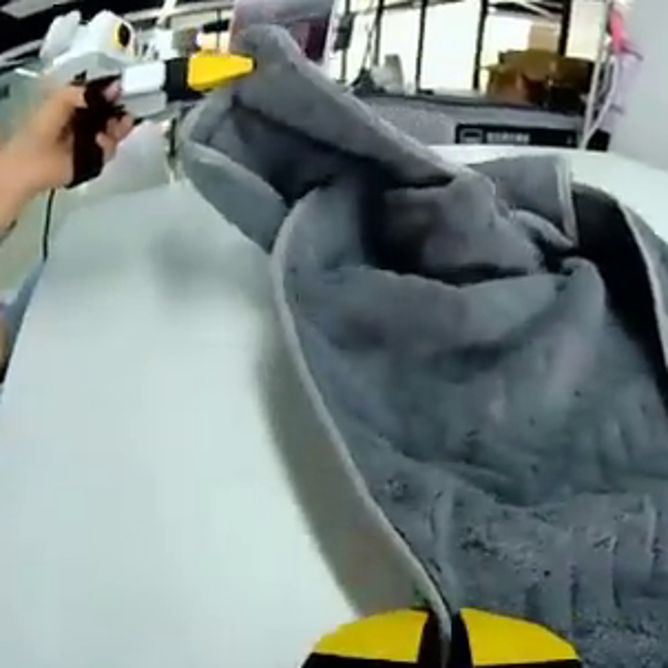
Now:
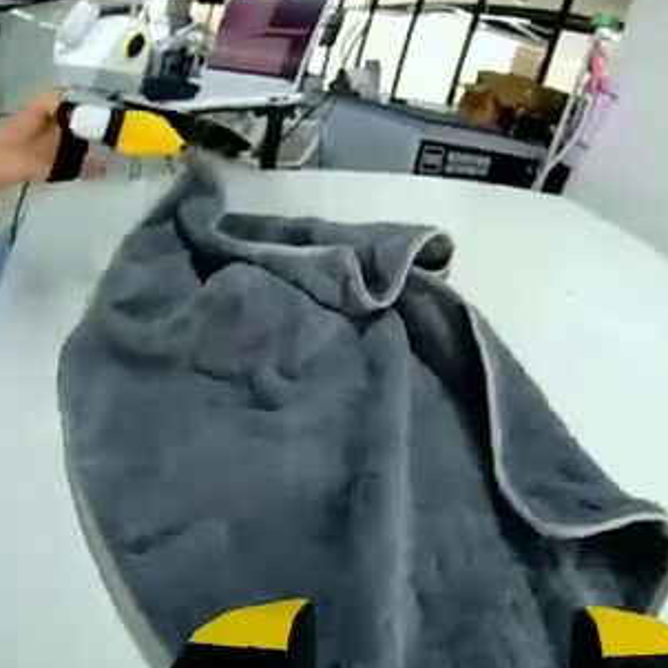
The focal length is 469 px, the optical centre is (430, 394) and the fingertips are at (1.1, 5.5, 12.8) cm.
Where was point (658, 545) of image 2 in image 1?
out of view
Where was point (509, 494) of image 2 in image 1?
out of view
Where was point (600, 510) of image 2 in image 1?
out of view
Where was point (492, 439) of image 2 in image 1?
[659, 331]
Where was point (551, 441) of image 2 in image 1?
out of view
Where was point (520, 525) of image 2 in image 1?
out of view
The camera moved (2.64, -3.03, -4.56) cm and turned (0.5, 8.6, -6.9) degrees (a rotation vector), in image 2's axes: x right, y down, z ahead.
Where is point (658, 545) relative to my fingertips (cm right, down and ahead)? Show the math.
In image 1: out of view, so can't triangulate
Estimated depth ~ 22.7 cm
Right of the camera ~ 12.5 cm
Down from the camera ~ 8.3 cm
From the fingertips = (right, down, depth) - fingertips = (12.5, 8.3, 22.7) - (1.1, 5.5, 12.8) = (11.4, 2.8, 9.9) cm
If I closed now, would that point be between the fingertips? no
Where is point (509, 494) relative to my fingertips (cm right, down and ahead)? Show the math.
In image 1: out of view, so can't triangulate
Estimated depth ~ 24.5 cm
Right of the camera ~ 4.2 cm
Down from the camera ~ 5.4 cm
From the fingertips = (right, down, depth) - fingertips = (4.2, 5.4, 24.5) - (1.1, 5.5, 12.8) = (3.1, -0.1, 11.7) cm
If I closed now, would that point be between the fingertips? no
